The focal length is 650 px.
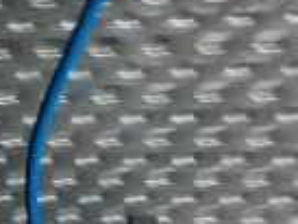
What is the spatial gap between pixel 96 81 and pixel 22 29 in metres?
0.035

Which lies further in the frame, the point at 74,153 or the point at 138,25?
the point at 74,153

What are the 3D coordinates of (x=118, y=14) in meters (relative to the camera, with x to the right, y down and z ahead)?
(-0.011, -0.036, 0.243)

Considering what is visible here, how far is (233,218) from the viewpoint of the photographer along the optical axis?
29.0 centimetres

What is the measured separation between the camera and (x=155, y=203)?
0.940 feet

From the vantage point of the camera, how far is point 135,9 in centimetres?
24.3

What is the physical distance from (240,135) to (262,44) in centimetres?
3.9

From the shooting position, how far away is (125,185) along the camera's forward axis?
0.922 feet

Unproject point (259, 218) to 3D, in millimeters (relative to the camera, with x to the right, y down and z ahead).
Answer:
(47, 46, 290)

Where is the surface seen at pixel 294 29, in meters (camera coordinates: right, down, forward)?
(0.051, -0.029, 0.249)

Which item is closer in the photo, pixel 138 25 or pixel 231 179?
pixel 138 25

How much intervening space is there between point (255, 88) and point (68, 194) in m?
0.090

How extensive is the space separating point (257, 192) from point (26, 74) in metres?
0.109

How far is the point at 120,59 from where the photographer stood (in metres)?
0.252

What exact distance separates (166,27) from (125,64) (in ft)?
0.068

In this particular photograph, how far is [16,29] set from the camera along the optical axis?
0.244 metres

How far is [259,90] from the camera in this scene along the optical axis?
10.24 inches

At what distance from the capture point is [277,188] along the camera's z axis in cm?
28.3

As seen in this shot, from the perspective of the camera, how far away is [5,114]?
0.862 feet

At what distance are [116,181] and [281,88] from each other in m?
0.076

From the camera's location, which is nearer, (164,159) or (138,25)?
(138,25)
